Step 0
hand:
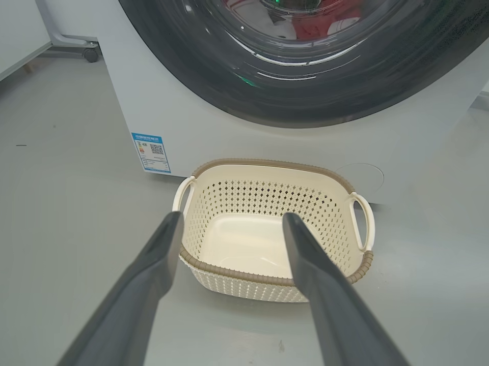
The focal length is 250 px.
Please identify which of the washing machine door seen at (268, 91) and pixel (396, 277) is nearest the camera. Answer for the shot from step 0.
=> The closer one is the washing machine door seen at (268, 91).
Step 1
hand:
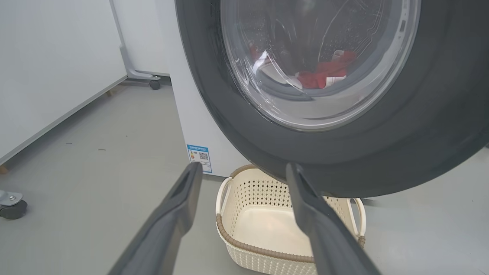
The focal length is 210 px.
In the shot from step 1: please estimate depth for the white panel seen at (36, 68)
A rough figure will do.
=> 30 inches, roughly.
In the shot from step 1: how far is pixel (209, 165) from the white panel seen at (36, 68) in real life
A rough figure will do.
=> Around 30 inches.
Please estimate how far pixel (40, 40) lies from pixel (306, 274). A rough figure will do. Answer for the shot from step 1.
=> Best guess: 44 inches.
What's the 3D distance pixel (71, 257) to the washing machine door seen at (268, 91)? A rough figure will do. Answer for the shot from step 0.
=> Straight line: 19 inches.
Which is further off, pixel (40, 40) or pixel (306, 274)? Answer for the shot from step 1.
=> Pixel (40, 40) is the farther one.
